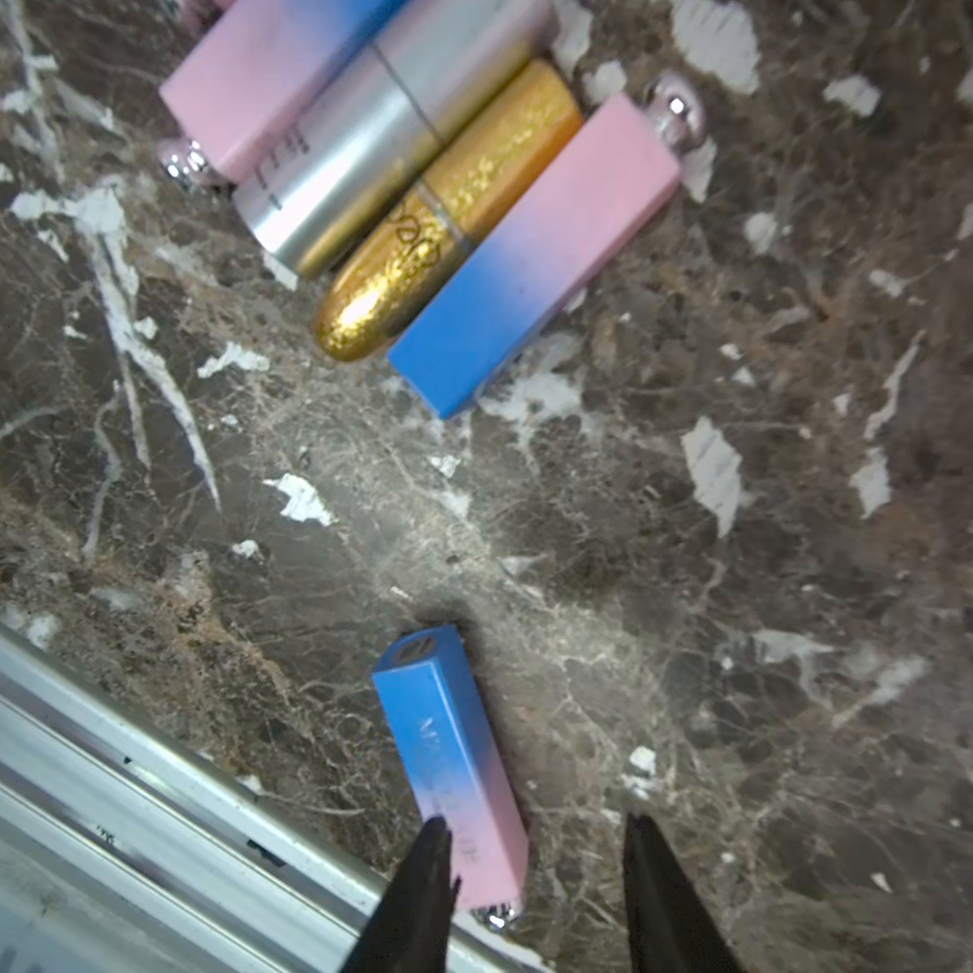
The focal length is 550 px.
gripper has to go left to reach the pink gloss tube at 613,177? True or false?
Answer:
false
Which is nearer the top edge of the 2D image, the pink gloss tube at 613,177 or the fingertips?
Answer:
the pink gloss tube at 613,177
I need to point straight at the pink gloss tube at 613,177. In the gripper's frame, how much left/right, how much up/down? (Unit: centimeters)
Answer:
right: 1.5 centimeters; up: 9.1 centimeters
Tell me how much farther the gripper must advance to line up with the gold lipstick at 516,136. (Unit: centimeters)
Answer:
6.8 centimeters
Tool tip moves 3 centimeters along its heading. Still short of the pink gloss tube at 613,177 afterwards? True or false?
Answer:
true
